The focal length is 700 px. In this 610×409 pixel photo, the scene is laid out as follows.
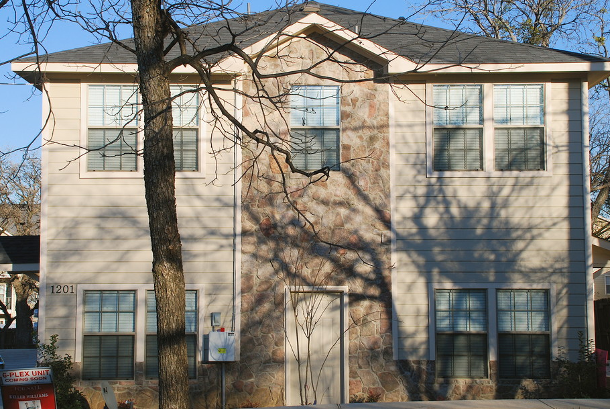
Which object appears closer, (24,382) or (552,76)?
(24,382)

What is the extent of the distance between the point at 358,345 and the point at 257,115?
4.14 meters

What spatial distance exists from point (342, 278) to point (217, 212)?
2.31 m

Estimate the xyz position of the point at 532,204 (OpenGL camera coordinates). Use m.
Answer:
(3.78, 0.00, -11.58)

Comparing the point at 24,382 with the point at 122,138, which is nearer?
the point at 24,382

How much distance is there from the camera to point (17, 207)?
36068 millimetres

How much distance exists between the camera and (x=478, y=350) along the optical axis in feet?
37.2

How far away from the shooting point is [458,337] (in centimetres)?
1135

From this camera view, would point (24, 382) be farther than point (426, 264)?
No

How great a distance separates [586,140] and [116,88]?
7.92m

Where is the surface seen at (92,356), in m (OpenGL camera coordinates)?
(-3.43, -2.45, -11.25)

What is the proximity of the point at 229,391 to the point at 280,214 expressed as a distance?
2954 mm

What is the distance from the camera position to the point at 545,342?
11376mm

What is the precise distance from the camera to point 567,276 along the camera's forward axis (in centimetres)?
1145

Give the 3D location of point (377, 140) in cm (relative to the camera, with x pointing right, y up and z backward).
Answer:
(121, 107, -1163)

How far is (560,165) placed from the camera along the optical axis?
1165cm

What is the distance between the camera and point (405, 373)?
11.2 metres

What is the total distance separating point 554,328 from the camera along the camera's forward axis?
11.3m

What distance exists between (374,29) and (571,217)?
4.87 meters

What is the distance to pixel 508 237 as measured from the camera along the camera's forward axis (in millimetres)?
11537

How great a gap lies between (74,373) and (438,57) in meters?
8.04
